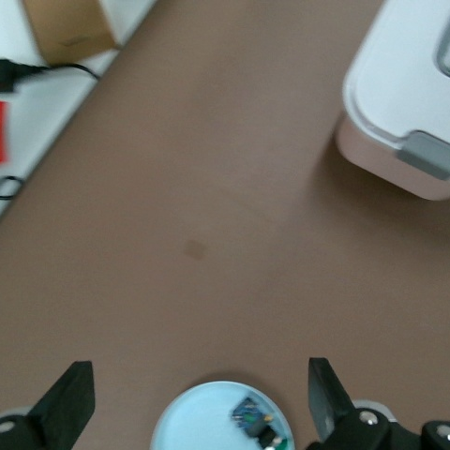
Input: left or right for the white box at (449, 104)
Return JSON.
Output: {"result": "right"}
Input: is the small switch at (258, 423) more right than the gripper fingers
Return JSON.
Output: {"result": true}
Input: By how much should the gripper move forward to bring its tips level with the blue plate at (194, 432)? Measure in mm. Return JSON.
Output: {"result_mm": 307}
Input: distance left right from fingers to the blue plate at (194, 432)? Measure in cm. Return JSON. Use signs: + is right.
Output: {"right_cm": -3.3}
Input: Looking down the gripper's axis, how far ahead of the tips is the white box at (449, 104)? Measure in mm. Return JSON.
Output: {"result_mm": 253}
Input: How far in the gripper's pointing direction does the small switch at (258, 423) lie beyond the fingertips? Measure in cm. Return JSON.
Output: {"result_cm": 28.3}
